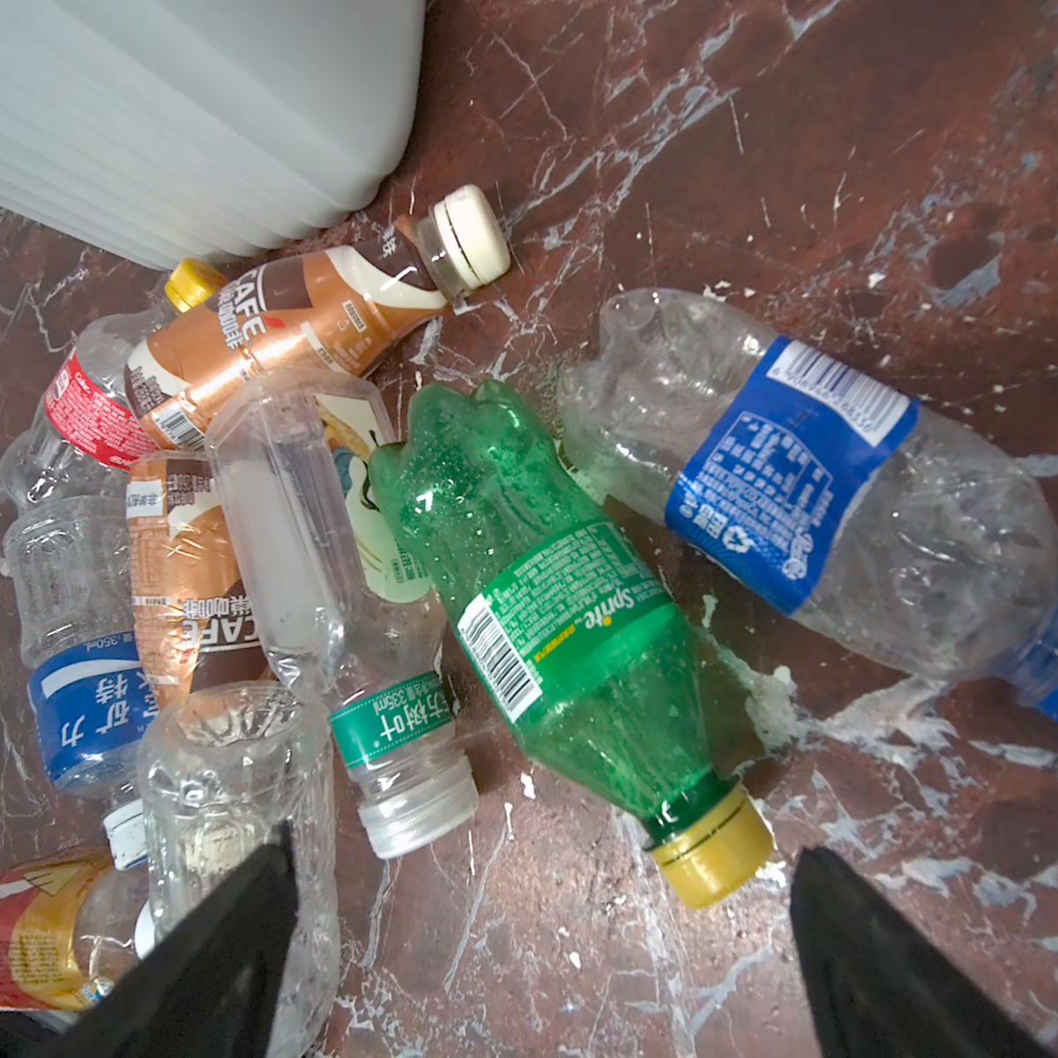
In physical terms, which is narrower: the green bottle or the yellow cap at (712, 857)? The yellow cap
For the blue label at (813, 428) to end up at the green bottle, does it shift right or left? Left
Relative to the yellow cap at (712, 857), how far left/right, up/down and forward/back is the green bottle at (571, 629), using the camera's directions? 3.5 centimeters to the left, 5.2 centimeters up and 0.7 centimeters forward
